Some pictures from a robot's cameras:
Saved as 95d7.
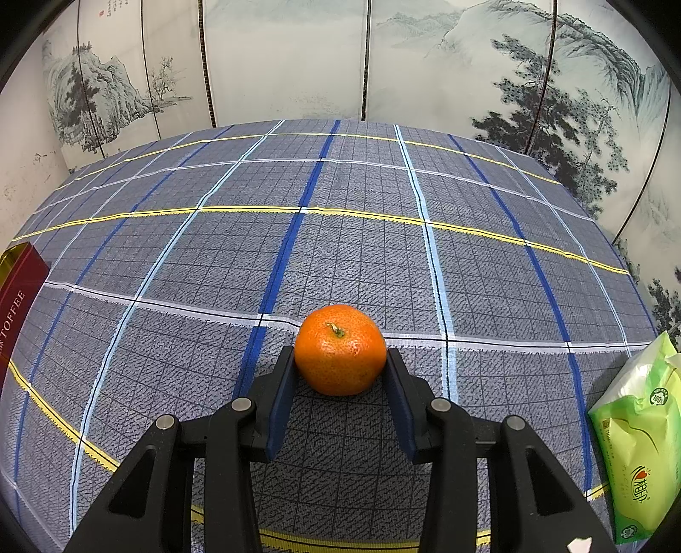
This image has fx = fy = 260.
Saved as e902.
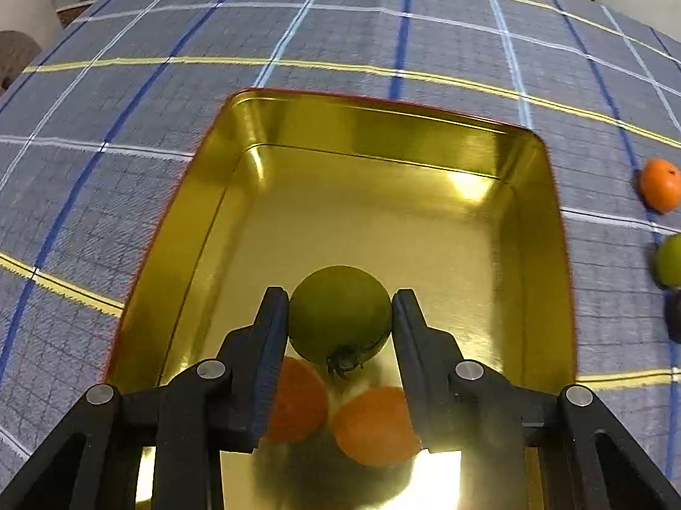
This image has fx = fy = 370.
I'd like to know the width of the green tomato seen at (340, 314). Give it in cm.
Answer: Something like 3.6 cm.
